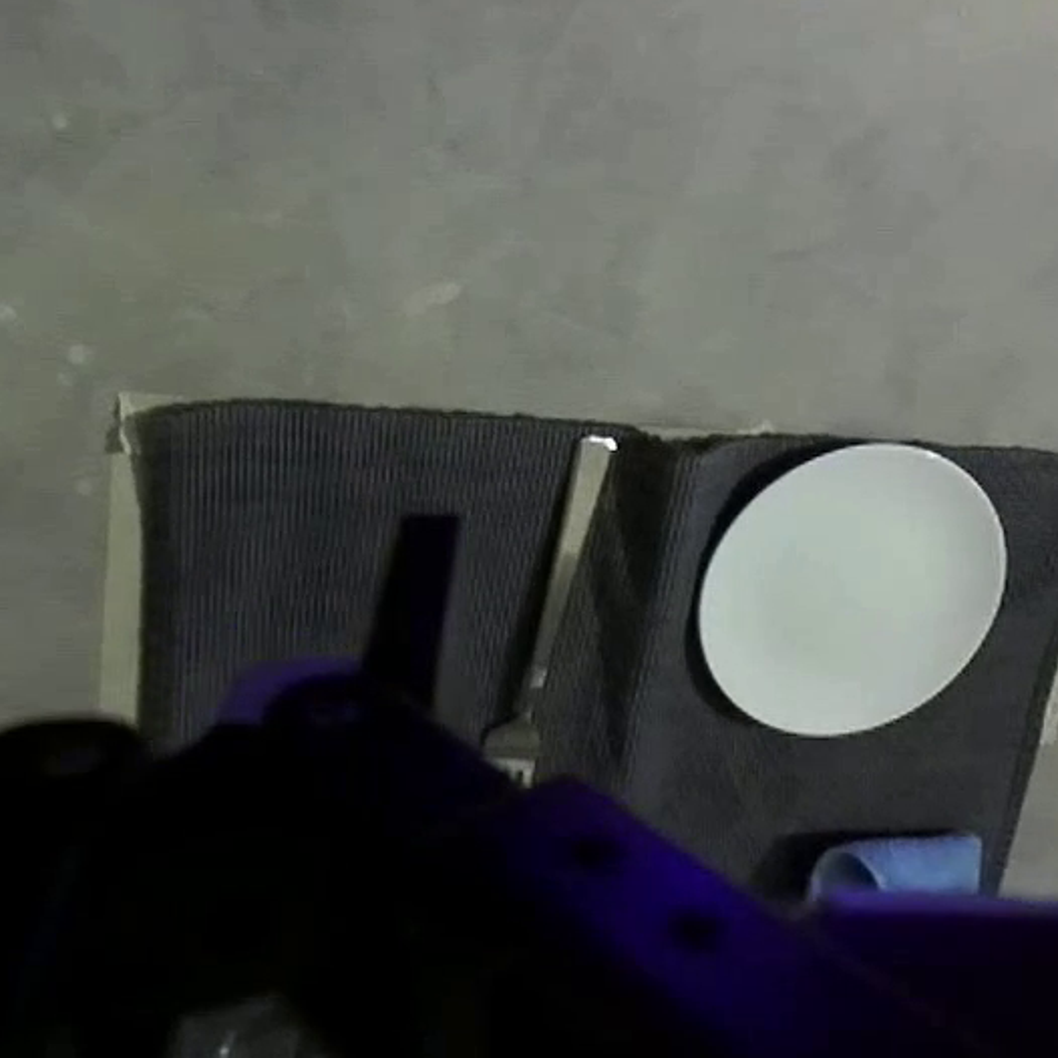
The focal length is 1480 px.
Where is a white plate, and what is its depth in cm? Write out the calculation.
Location: (857, 560)
Opposite edges: (736, 704), (967, 474)
Apparent size = √((967 − 736)² + (704 − 474)²) = 326 px
Actual size ≈ 14.1 cm
Depth = focal length × actual size / apparent size = 1480 × 14.1 / 326 = 64.0 cm
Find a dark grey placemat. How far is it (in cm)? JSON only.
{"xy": [286, 485], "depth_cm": 56.5}
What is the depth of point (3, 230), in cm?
51.1
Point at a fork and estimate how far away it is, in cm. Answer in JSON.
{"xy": [598, 445], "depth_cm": 59.3}
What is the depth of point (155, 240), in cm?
52.5
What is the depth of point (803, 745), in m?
0.672
